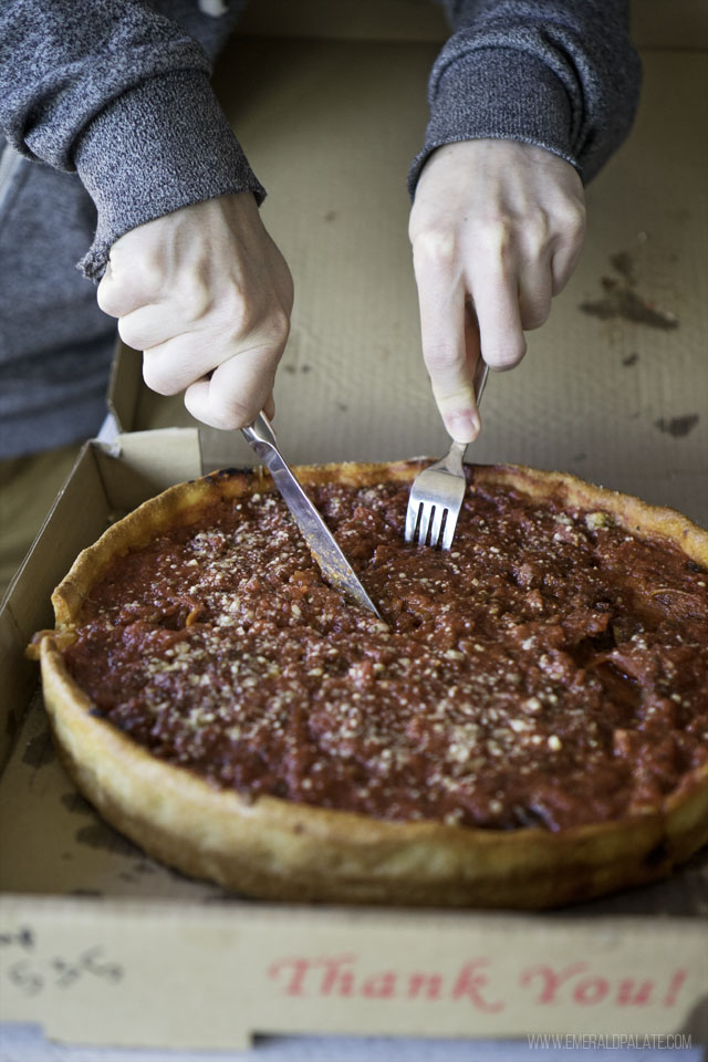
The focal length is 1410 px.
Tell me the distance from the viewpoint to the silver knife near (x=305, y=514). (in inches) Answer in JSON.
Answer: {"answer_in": 25.0}
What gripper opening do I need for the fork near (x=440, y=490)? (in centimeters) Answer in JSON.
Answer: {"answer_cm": 2.3}
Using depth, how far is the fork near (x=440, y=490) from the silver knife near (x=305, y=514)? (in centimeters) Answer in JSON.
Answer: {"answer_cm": 6.3}
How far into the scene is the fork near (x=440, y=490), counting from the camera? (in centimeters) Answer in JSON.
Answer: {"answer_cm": 64.6}
